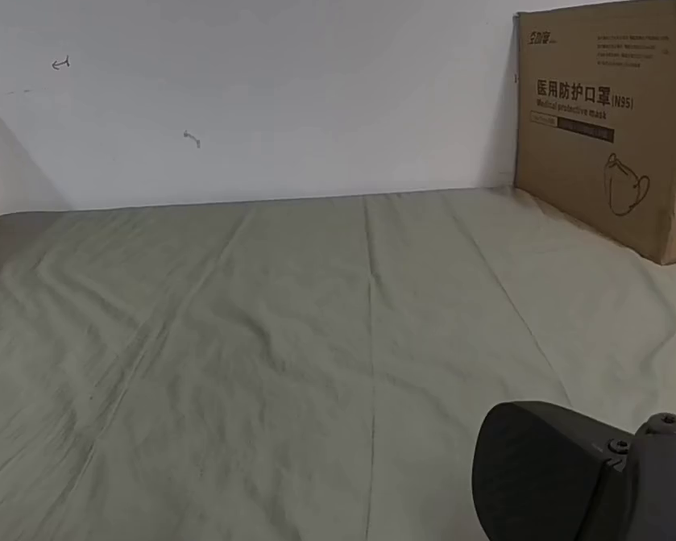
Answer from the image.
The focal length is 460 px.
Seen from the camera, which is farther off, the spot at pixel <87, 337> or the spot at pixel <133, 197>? spot at pixel <133, 197>
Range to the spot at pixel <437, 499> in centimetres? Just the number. 37.2
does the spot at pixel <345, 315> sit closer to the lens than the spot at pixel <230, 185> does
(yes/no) Yes.
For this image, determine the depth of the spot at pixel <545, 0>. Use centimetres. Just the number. 111.7
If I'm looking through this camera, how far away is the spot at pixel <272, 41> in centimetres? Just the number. 102.2
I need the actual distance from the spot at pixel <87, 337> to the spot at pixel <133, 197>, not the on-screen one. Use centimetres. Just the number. 66.2
